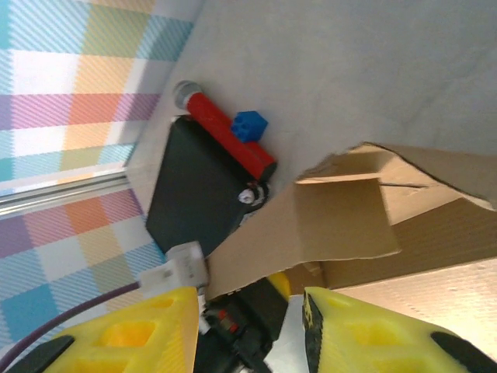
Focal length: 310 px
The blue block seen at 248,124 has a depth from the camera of 0.43 meters.
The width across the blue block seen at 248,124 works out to 0.05 meters.
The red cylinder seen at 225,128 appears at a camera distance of 0.46 meters.
